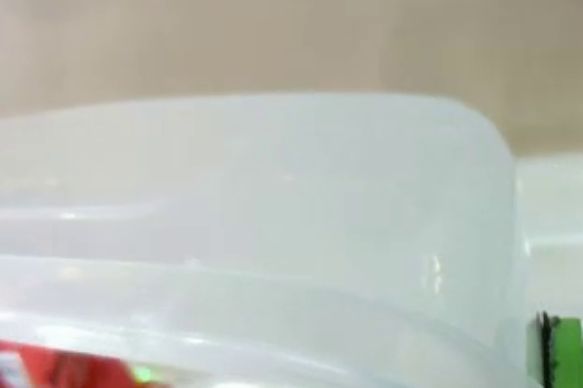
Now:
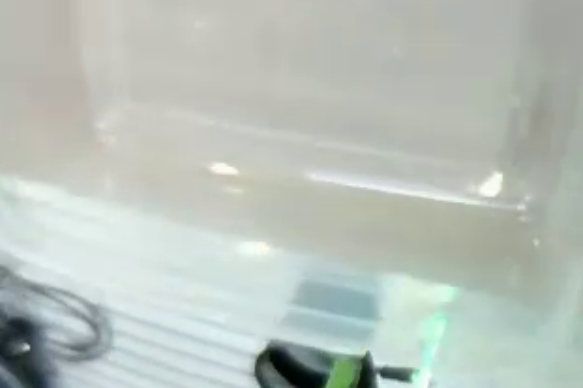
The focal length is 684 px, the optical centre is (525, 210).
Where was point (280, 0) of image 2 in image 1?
out of view
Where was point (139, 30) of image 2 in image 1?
[537, 277]
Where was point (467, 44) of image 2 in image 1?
out of view
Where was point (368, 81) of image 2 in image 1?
out of view
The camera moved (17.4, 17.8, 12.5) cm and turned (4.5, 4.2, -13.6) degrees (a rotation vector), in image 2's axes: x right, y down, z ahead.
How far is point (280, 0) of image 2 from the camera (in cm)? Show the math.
In image 1: out of view, so can't triangulate
Depth ~ 31.5 cm
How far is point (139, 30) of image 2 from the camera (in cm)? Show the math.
In image 1: (537, 277)
Lens distortion: too large to triangulate
Depth ~ 32.9 cm
